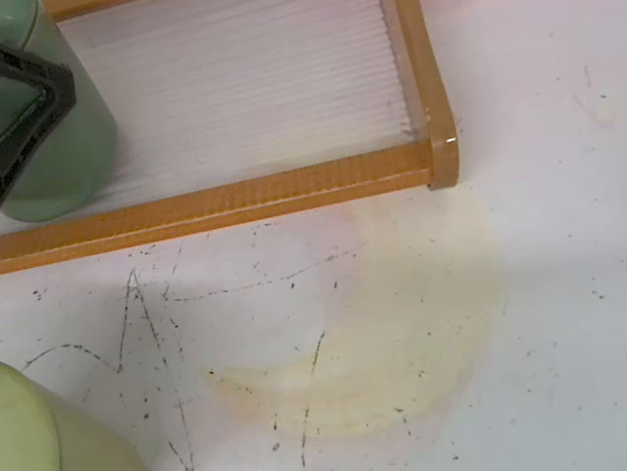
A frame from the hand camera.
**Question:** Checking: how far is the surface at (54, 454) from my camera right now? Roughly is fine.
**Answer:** around 17 cm

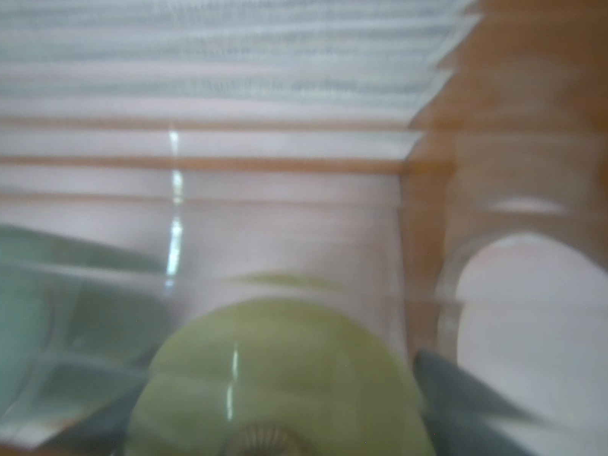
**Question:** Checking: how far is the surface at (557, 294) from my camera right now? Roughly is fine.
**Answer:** around 17 cm

